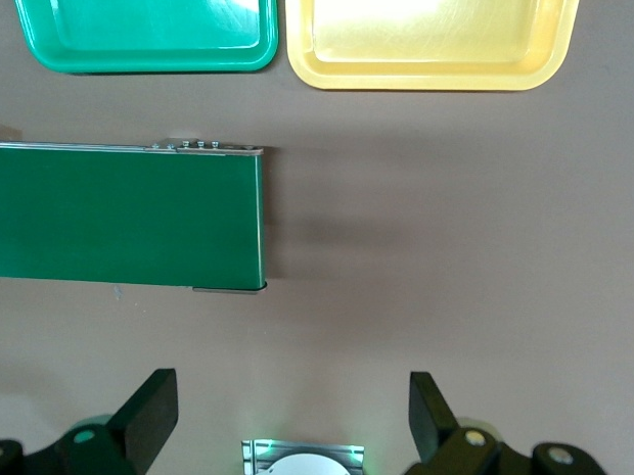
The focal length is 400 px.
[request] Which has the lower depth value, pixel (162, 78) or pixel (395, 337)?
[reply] Pixel (162, 78), it seems.
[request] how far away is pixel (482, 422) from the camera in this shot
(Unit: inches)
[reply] 23.4 inches from the camera.
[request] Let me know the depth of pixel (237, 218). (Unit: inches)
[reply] It's about 16.1 inches away.
